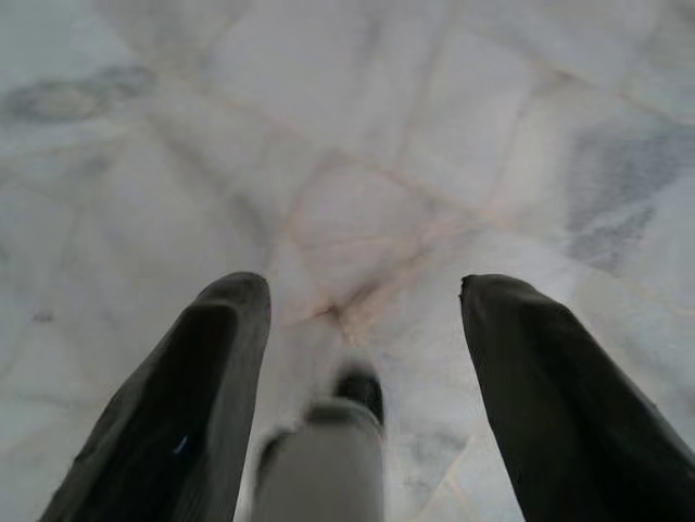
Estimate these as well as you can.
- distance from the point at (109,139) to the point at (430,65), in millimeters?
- 573 mm or so.
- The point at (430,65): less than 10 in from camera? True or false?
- false
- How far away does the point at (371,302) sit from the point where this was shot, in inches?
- Roughly 25.4 in from the viewpoint.
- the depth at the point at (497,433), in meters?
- Maybe 0.080 m.
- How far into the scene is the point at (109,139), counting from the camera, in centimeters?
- Depth: 78.3 cm.
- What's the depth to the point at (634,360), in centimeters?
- Maybe 62.0 cm.
